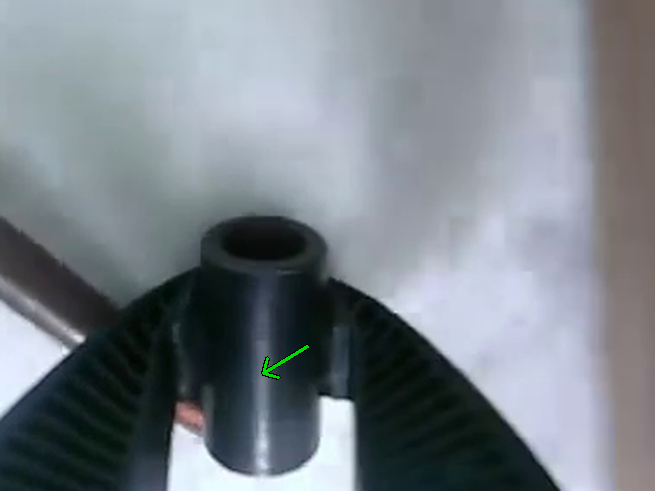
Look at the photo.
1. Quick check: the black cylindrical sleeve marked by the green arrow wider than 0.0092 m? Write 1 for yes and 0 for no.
1
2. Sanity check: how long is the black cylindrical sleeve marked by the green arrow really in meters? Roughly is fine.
I'd say 0.04 m.
